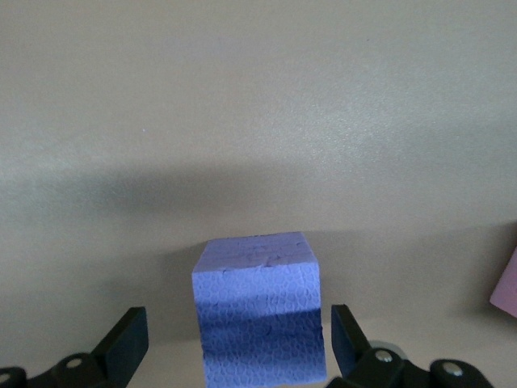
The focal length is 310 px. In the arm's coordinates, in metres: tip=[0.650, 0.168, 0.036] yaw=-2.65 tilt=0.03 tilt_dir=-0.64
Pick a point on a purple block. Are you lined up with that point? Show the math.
Purple block: at (260, 308)
Going straight down, the gripper lands at: (239, 309)
Error right in the picture ≈ 0.011 m
Error up in the picture ≈ 0.010 m
Picture right, in the arm's axes = (cos(yaw), sin(yaw)) = (cos(-2.65), sin(-2.65)) = (-0.882, -0.472)
Picture up, in the arm's axes = (-sin(yaw), cos(yaw)) = (0.472, -0.882)
Move = error right * picture right + error up * picture up = 0.011 * (-0.882, -0.472) + 0.010 * (0.472, -0.882) = (-0.005, -0.014) m
Goal = tip + move = (0.650, 0.168) + (-0.005, -0.014) = (0.645, 0.154) m
Distance to move = sqrt((-0.005)^2 + (-0.014)^2) = 0.015 m
Lined up (within 0.02 m)? 0.015 < 0.02, so yes
